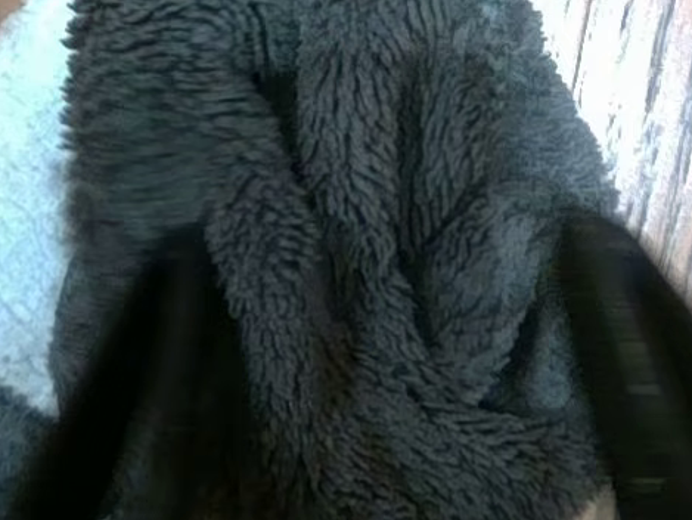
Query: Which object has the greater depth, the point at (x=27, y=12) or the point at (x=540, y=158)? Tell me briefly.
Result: the point at (x=27, y=12)
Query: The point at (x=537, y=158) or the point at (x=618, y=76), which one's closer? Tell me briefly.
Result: Going with the point at (x=537, y=158).
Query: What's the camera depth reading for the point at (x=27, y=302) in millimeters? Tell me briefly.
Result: The depth is 158 mm.
